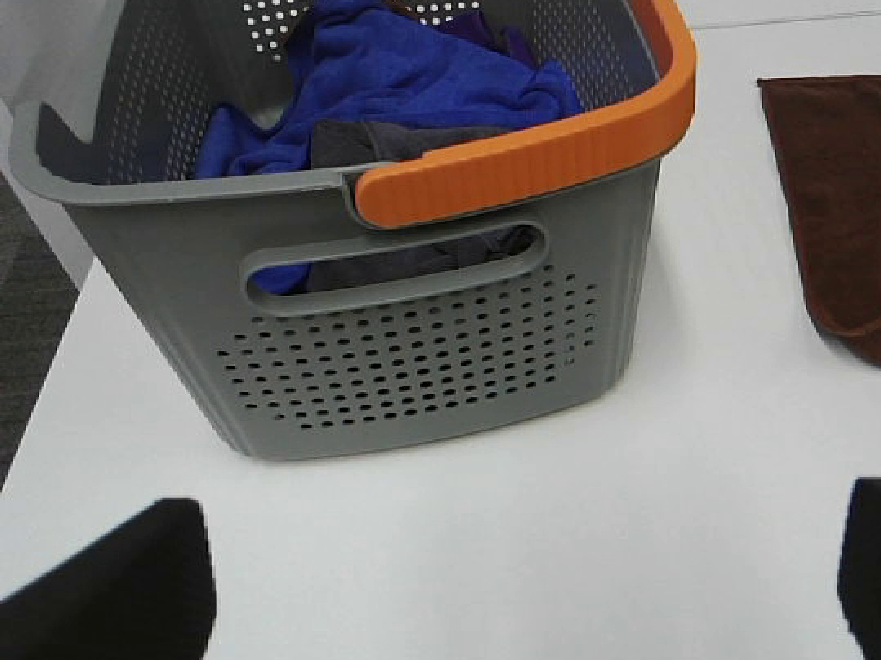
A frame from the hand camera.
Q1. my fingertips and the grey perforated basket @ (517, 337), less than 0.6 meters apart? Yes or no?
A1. Yes

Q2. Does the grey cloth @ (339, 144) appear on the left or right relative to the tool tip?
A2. Left

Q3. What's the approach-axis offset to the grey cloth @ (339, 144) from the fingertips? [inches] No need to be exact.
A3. Approximately 16 inches

